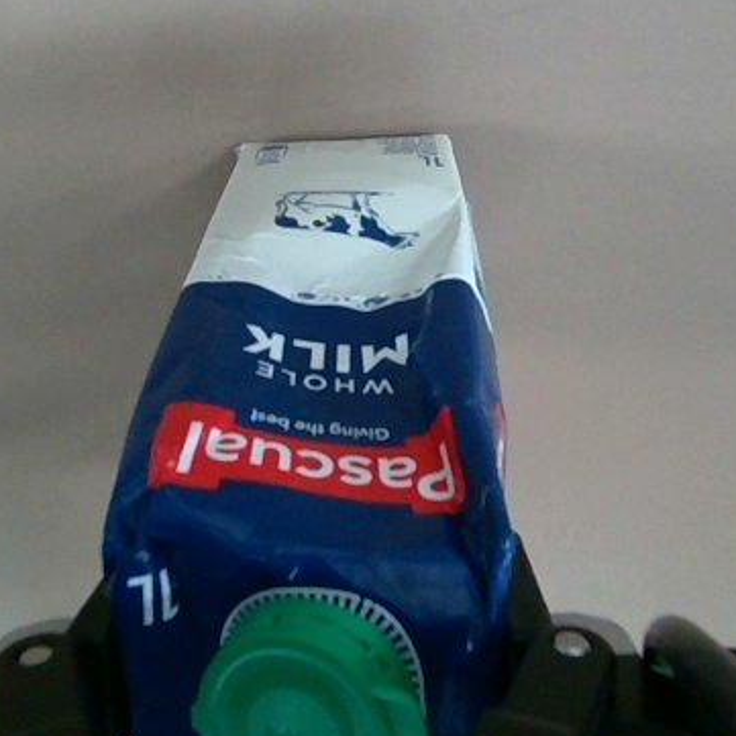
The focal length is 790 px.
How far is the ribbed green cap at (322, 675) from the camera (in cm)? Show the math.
Actual size ≈ 3.0 cm
Opposite edges: (202, 675), (414, 675)
Size in pixels = 414 − 202 = 212 px
Distance from the camera = focal length × actual size / size in pixels = 790 × 3.0 / 212 = 11.2 cm
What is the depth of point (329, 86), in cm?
27.9
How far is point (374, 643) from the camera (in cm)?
11.1
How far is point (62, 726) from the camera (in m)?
0.090
